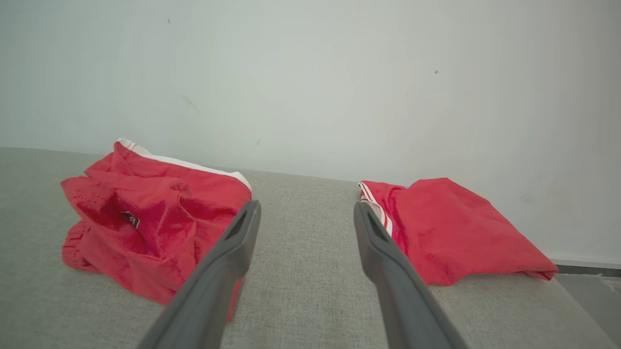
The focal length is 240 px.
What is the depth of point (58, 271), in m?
0.207
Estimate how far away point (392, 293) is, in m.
0.069
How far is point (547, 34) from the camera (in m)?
0.450
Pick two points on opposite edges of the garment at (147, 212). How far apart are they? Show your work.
Actual size: about 13.4 cm
Opposite edges: (121, 285), (168, 157)
Size in the image = sqrt((168 - 121)^2 + (285 - 157)^2) = 136 px
